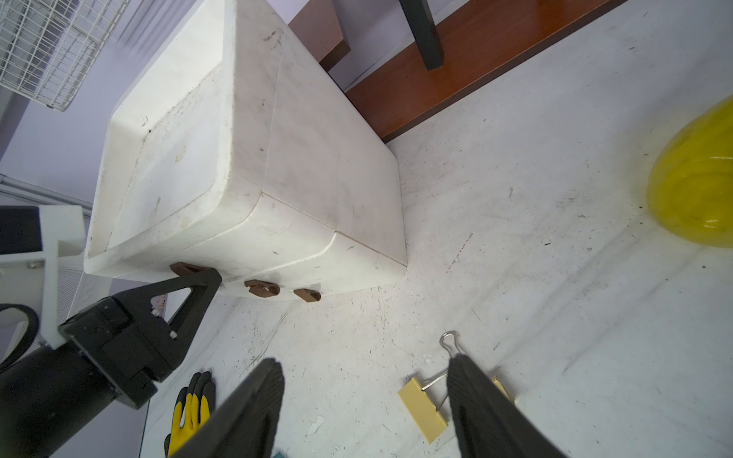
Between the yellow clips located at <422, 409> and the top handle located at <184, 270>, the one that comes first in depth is the top handle.
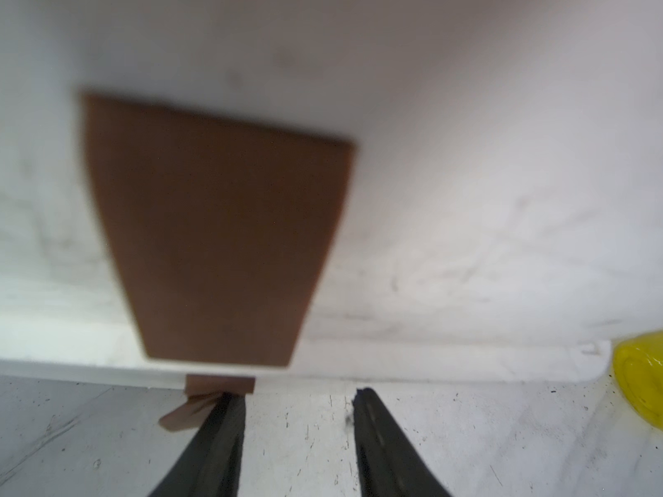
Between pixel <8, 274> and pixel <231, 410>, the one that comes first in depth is pixel <8, 274>.
